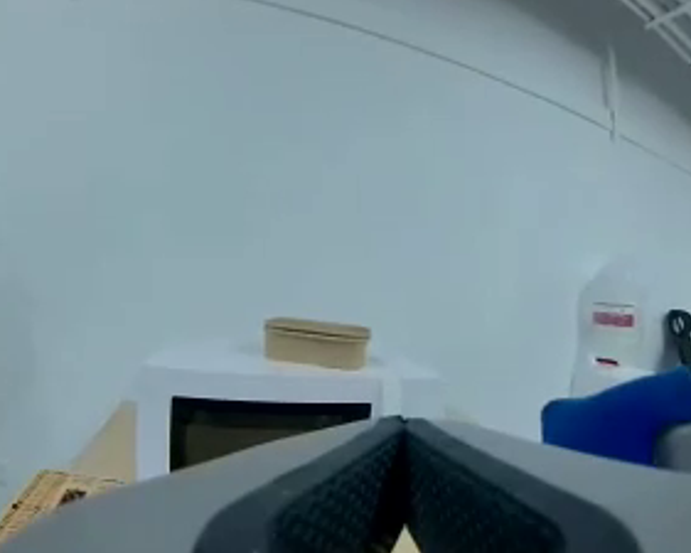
In this image, the depth of the point at (138, 146) is roughly one hundred thirteen centimetres.
Going straight from the point at (507, 156) to the point at (193, 119) covers one hundred thirty centimetres.
Comparing how far the point at (429, 551) and the point at (507, 156) are from the camera, the farther is the point at (507, 156).
Seen from the camera, of the point at (193, 119) and the point at (384, 546) the further one is the point at (193, 119).
Looking through the camera, the point at (200, 138) is about one hundred eighteen centimetres away.
In camera coordinates, the point at (62, 264) has a depth of one hundred six centimetres.
